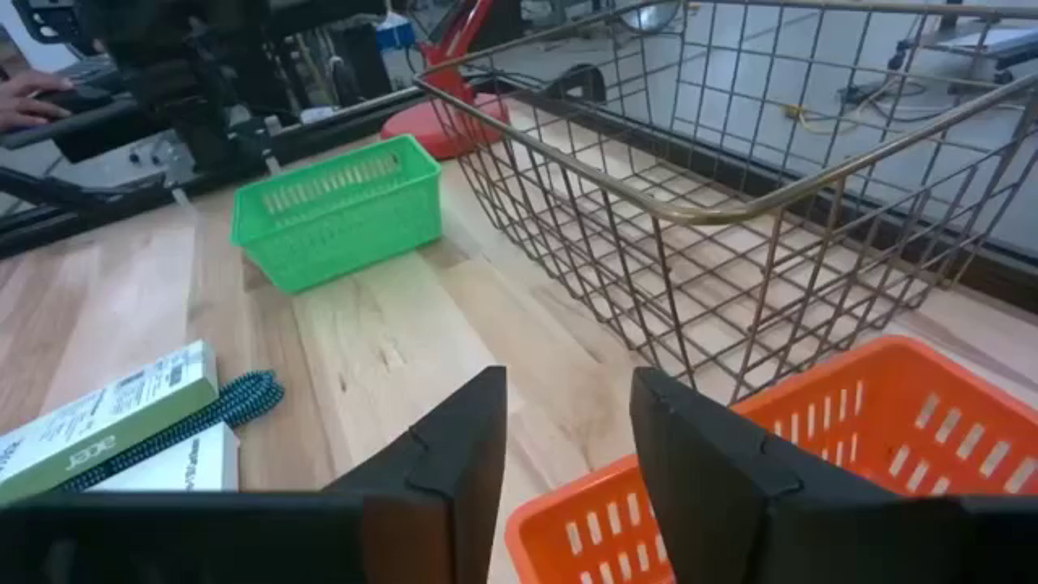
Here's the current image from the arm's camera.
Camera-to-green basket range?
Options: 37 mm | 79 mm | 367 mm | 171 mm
367 mm
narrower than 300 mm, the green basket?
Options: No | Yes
Yes
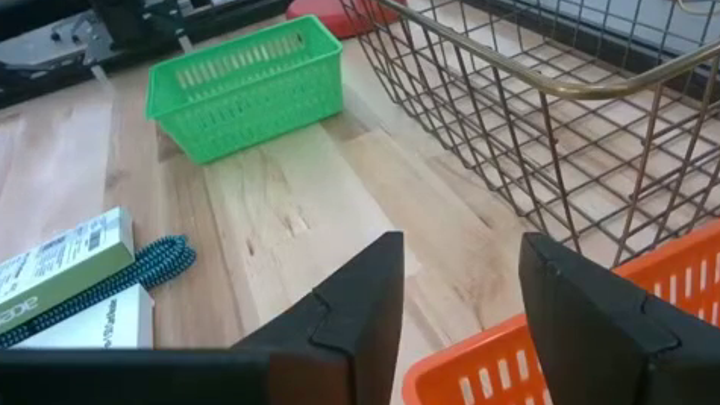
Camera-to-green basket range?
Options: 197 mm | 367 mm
367 mm
